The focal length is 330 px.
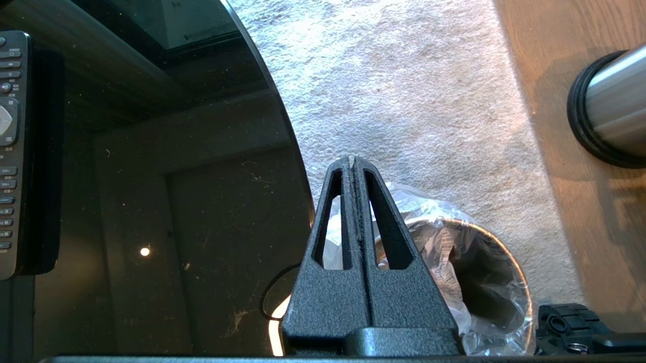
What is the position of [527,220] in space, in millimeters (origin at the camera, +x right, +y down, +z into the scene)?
(395, 61, 631)

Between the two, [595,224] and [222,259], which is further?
[595,224]

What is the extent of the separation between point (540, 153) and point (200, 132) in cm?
64.9

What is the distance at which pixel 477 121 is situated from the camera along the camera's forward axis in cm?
66.2

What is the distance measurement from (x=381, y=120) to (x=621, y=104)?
0.402 m

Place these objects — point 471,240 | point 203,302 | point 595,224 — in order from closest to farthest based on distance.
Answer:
point 203,302
point 471,240
point 595,224

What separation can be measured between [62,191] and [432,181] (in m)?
0.579

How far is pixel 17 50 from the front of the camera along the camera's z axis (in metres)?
0.272

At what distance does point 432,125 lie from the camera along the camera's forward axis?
2.197ft

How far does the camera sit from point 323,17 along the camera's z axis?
71.7cm

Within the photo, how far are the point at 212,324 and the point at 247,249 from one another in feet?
0.205

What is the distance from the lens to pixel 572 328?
19.44 inches

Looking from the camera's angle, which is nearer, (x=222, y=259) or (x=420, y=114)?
(x=222, y=259)

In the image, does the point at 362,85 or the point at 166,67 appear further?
the point at 362,85

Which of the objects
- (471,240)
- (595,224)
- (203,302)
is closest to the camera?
(203,302)

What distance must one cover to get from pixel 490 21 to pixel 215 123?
0.673 meters

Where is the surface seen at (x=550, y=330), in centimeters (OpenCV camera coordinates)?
(34.8, 21.7, 49.9)

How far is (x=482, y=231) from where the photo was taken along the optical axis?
35.4cm

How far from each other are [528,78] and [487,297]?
492mm

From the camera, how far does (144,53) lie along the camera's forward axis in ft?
0.925

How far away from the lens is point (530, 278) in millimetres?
621

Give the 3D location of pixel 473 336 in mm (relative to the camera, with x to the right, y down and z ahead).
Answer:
(186, 181, 402)

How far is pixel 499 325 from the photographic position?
37.2 cm
